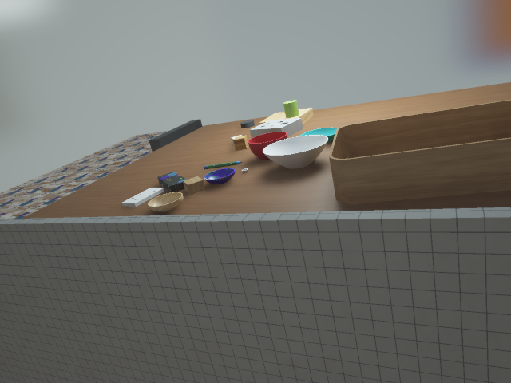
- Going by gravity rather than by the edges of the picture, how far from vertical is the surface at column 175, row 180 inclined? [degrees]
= 88
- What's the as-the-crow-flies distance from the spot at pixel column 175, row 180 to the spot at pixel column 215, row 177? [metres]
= 0.11
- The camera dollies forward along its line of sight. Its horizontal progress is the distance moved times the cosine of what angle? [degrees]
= 19
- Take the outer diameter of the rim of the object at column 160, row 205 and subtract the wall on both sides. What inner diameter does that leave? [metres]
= 0.08
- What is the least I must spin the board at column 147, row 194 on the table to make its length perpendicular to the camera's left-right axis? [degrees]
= 38
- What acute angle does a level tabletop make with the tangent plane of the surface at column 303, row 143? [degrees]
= 50
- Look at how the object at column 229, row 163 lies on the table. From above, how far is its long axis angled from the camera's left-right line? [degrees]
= 14
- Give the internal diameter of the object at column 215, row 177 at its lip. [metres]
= 0.08
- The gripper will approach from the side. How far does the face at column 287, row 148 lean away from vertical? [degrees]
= 43
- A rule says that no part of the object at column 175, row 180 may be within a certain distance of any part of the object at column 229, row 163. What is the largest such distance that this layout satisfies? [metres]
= 0.08
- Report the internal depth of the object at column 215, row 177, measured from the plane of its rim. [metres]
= 0.02
